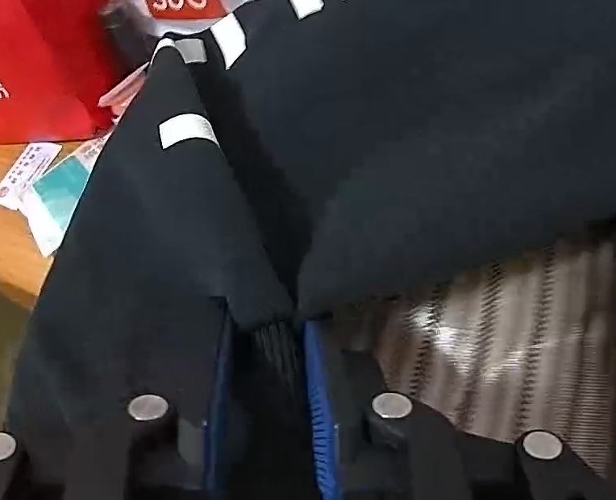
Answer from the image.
Relative to the camera, the sleeve at [434, 109] sits at a depth of 17.2cm.
The point at [420, 175] and the sleeve at [434, 109] are 3.2cm apart.
Comparing the point at [194, 357] with the point at [560, 333], the nearer to the camera is the point at [194, 357].
The distance from the camera to the point at [510, 261] is 15.1cm.
